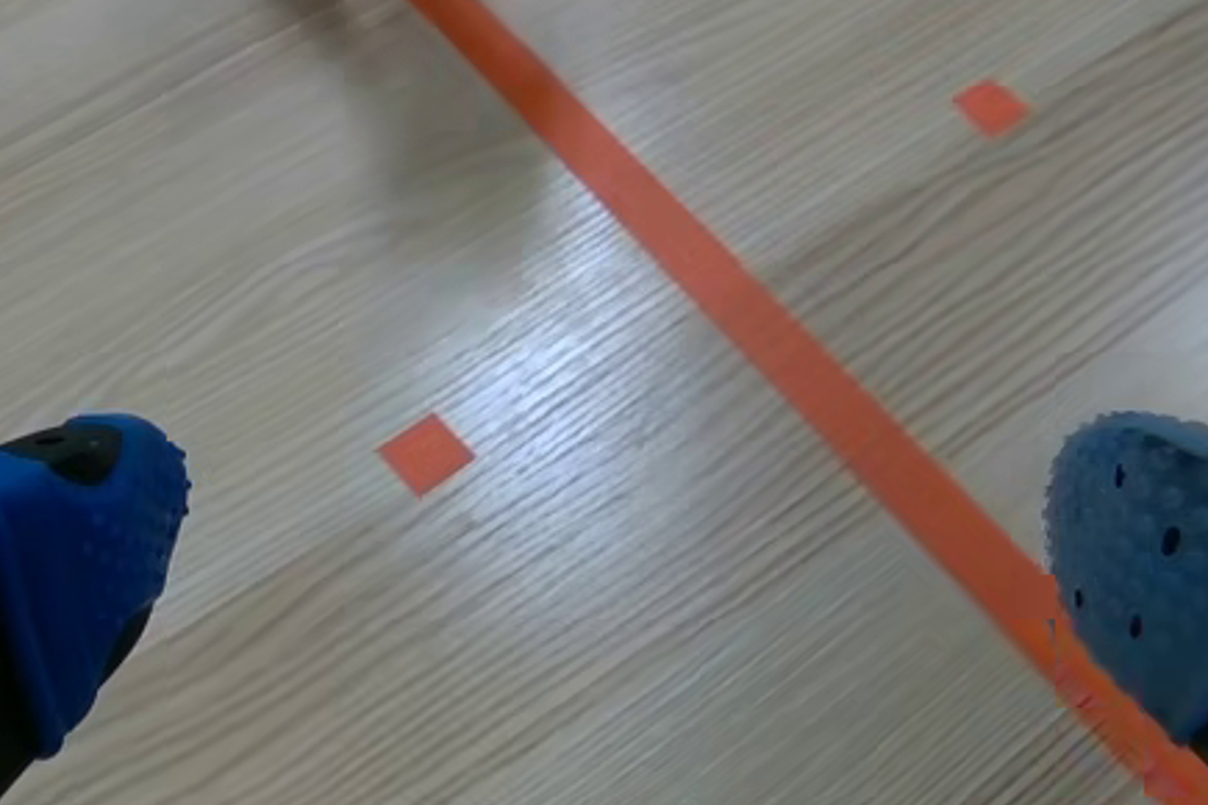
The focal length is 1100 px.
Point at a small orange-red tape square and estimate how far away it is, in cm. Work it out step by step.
Position in the image: (426, 453)
Edges: (398, 474), (454, 434)
Apparent size = √((454 - 398)² + (474 - 434)²) = 69 px
Real size ≈ 1.9 cm
Distance = focal length × real size / apparent size = 1100 × 1.9 / 69 = 30.3 cm
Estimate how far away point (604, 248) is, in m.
0.332
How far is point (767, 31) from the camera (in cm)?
36.7
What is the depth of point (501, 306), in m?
0.326
